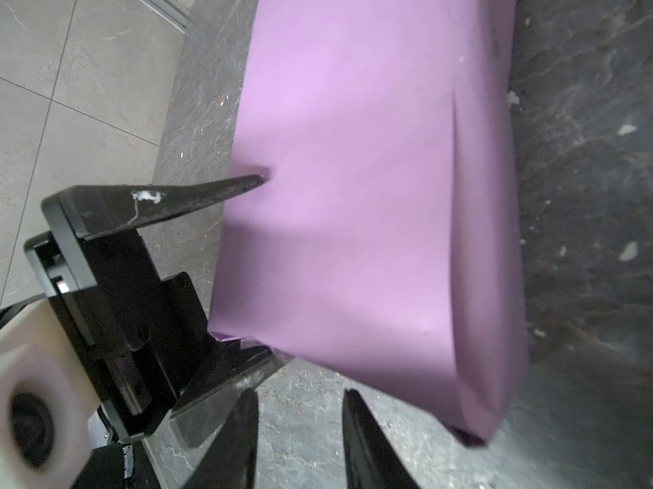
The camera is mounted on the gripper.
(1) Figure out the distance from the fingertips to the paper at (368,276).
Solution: 0.047 m away.
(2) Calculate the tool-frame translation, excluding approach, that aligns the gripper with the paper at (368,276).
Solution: You'd move 0.022 m right and 0.041 m up.
